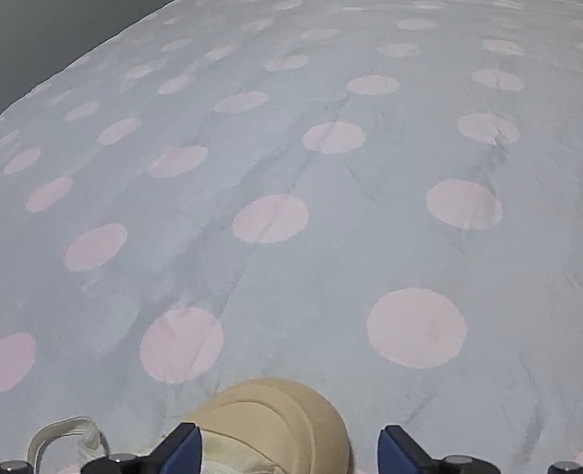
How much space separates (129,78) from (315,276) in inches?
27.82

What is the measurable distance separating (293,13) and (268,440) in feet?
3.257

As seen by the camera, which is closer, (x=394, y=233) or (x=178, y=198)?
(x=394, y=233)

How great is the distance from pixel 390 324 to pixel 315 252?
0.101 meters

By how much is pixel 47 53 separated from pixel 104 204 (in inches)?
67.01

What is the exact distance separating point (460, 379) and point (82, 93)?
2.979 ft

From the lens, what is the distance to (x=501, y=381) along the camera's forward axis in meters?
0.301

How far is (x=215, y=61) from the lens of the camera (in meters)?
0.863

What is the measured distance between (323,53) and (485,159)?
404 millimetres

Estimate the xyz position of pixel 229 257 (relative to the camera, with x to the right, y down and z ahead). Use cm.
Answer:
(-5.6, 1.8, 44.2)

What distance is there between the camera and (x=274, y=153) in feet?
1.842

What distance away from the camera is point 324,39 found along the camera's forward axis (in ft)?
2.781

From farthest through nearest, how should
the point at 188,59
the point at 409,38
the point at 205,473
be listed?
the point at 188,59, the point at 409,38, the point at 205,473

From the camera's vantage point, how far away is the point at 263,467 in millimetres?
228

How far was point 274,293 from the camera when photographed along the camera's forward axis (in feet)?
1.311

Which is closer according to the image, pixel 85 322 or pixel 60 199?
pixel 85 322

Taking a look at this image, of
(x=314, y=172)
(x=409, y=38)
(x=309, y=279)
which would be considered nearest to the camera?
(x=309, y=279)

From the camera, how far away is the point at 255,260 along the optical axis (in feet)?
1.416

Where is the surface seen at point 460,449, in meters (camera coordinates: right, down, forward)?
(0.105, 0.128, 0.272)

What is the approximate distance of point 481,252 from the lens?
1.289 feet

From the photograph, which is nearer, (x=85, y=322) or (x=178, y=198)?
(x=85, y=322)

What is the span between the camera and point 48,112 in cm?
89.2

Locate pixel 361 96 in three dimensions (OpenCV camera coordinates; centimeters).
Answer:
(9.2, -19.0, 64.1)
